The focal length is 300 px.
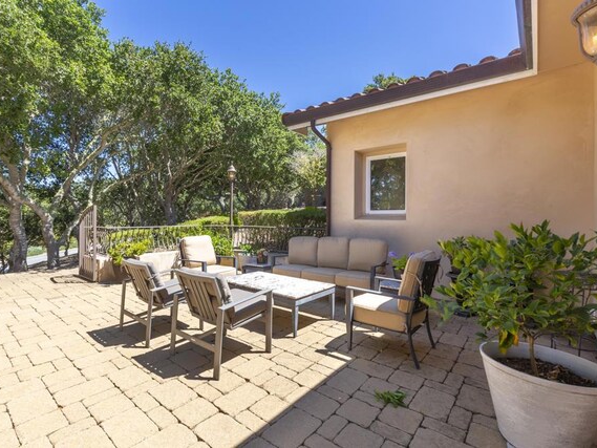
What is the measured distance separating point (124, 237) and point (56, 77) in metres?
5.82

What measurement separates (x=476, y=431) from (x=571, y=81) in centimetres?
459

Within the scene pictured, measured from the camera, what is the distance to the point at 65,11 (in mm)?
9952

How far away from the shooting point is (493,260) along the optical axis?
1931mm

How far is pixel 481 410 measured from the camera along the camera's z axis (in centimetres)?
230

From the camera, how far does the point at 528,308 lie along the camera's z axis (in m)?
1.75

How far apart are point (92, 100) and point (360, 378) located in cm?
1279

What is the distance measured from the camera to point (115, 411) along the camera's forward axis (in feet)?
7.22

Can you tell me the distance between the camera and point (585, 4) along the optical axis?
1.90m

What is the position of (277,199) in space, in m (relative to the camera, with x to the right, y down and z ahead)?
(-1.65, -1.87, 23.16)

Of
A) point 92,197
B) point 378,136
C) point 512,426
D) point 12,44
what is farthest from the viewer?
point 92,197

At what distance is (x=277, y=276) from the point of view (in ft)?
15.2

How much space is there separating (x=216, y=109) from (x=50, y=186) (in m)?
10.4

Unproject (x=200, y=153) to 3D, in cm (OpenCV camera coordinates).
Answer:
(-495, -356, 1507)

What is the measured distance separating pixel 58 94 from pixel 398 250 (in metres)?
12.3

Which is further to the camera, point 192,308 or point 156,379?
point 192,308

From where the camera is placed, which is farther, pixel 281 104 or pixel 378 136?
pixel 281 104

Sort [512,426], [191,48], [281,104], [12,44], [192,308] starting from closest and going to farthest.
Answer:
[512,426] → [192,308] → [12,44] → [191,48] → [281,104]

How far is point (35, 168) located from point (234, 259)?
9.95m

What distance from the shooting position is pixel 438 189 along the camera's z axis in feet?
16.7

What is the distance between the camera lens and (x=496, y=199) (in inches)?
183

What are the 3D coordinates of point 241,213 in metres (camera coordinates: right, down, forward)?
(-2.05, -0.39, 10.78)
